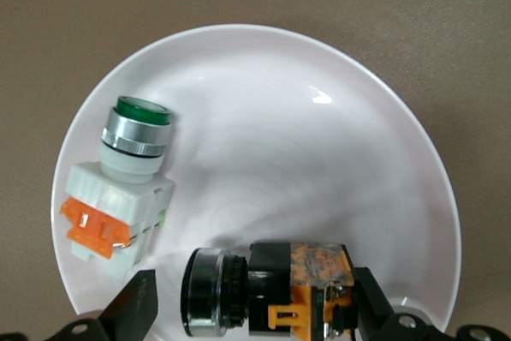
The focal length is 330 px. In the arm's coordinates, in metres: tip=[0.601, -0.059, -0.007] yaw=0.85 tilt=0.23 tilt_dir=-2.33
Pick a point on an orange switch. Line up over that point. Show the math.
Orange switch: at (264, 290)
Going straight down, the gripper lands at: (254, 274)
Gap right in the picture ≈ 0.013 m
Gap up in the picture ≈ 0.010 m (measured in the arm's xy plane; from this camera angle, the point appears below the landing spot)
Picture right, in the arm's axes = (cos(yaw), sin(yaw)) = (cos(0.85), sin(0.85)) = (0.660, 0.751)
Picture up, in the arm's axes = (-sin(yaw), cos(yaw)) = (-0.751, 0.660)
Move = gap right * picture right + gap up * picture up = 0.013 * (0.660, 0.751) + 0.010 * (-0.751, 0.660) = (0.001, 0.016) m
Target = tip + move = (0.601, -0.059) + (0.001, 0.016) = (0.602, -0.043) m
Distance to move = sqrt(0.001^2 + 0.016^2) = 0.016 m
Lined up before the move (within 0.02 m)? 0.016 < 0.02, so yes
